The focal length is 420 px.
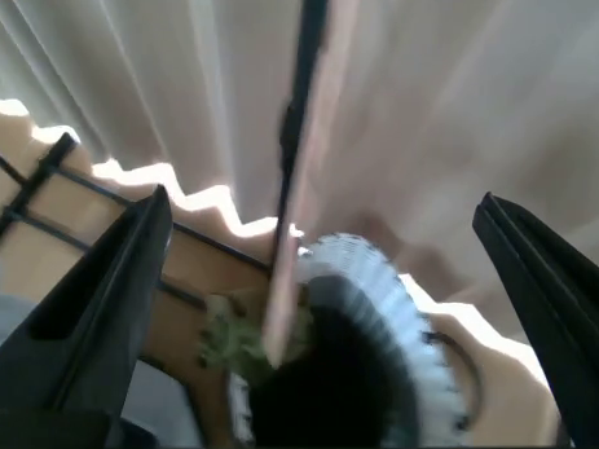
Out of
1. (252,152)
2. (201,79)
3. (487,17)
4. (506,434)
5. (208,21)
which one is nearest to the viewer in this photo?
(487,17)

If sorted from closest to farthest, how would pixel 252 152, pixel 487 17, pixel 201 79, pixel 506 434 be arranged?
pixel 487 17, pixel 201 79, pixel 252 152, pixel 506 434

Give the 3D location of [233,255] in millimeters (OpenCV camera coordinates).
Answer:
(-172, 81, 1091)

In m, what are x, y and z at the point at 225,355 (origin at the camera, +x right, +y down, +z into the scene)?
(-0.103, 0.183, 0.585)

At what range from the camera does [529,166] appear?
2.004ft

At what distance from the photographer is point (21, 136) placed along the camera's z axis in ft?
3.729

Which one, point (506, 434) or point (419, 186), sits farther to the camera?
point (506, 434)

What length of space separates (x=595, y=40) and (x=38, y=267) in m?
1.175

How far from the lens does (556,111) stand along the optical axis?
0.507 meters

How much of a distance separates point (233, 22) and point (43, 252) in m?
0.823

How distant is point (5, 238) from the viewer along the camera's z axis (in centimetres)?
105.6

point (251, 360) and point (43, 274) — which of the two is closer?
point (251, 360)

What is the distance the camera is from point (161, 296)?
1044mm

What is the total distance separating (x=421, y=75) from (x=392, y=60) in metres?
0.041

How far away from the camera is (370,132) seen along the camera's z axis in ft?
2.175

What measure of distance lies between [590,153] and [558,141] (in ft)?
0.144

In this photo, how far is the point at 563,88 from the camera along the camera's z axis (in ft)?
1.554

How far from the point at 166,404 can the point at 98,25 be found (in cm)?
65.6

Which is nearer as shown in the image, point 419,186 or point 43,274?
point 419,186

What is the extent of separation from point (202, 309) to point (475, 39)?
0.843m

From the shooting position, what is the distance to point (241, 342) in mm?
597

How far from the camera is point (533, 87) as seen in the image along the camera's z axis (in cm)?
48.7

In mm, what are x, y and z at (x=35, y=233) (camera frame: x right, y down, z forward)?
(-679, 23, 1066)
